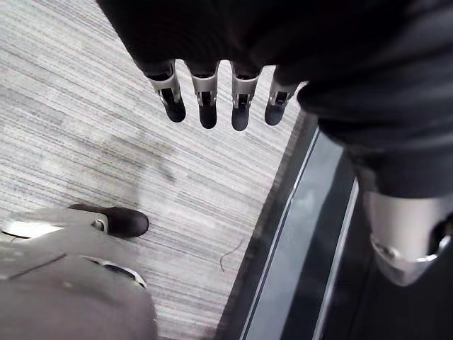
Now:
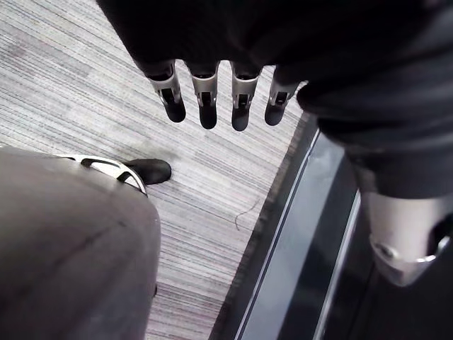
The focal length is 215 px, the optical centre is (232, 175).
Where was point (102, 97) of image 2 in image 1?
[78, 144]
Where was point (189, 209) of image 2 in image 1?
[172, 253]
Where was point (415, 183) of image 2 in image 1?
on the gripper
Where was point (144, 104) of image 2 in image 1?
[123, 149]
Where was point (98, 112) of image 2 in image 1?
[74, 161]
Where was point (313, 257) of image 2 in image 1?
[299, 302]
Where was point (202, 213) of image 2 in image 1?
[186, 256]
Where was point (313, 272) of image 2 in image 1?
[300, 317]
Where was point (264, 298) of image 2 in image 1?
out of view
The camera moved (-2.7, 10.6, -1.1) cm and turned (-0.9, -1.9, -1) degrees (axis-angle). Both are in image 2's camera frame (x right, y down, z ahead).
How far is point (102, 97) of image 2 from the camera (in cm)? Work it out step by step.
In image 1: (78, 144)
Lens distortion: small
Without the rotation = (78, 144) rotated by (0.9, 1.9, 1) degrees = (89, 139)
Shift in y = 139 - 97 = 42 px
Pixels from centre = 139 - 175 = -36 px
Depth = (focal length * move down - pixels from centre * move ahead) / shift = (215 * 10.6 - (-36) * (-1.1)) / 42 = (2279 - 39.6) / 42 = 2239.4 / 42 = 53.3 cm
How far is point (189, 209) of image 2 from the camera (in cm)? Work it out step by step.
In image 1: (172, 253)
Lens distortion: small
Without the rotation = (172, 253) rotated by (0.9, 1.9, 1) degrees = (179, 248)
Shift in y = 248 - 209 = 39 px
Pixels from centre = 248 - 175 = 73 px
Depth = (focal length * move down - pixels from centre * move ahead) / shift = (215 * 10.6 - 73 * (-1.1)) / 39 = (2279 - (-80.3)) / 39 = 2359.3 / 39 = 60.5 cm
